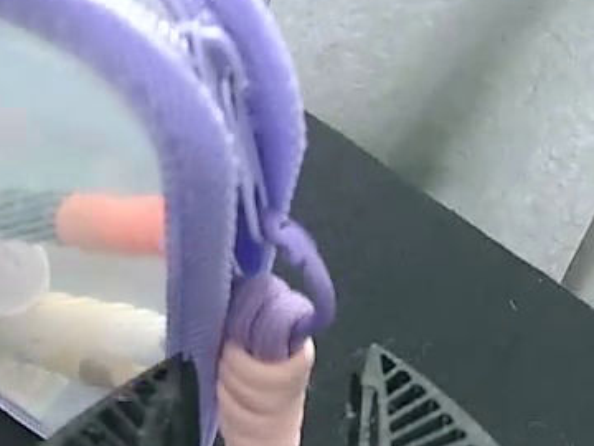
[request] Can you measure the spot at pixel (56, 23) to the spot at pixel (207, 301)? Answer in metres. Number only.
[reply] 0.048
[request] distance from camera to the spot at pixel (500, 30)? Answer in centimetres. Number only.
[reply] 53.7
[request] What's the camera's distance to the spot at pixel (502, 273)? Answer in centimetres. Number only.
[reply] 39.3
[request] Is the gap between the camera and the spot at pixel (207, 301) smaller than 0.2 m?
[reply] yes
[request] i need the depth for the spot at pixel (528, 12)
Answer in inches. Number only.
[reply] 20.7
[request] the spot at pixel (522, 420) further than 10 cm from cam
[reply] yes
